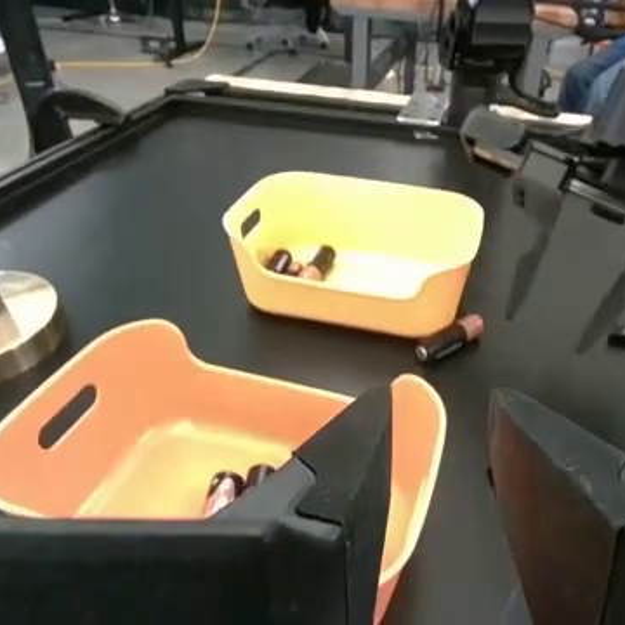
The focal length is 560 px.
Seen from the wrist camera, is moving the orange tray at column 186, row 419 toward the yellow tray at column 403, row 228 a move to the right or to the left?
right
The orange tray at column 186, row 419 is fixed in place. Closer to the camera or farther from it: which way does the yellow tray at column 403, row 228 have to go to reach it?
closer
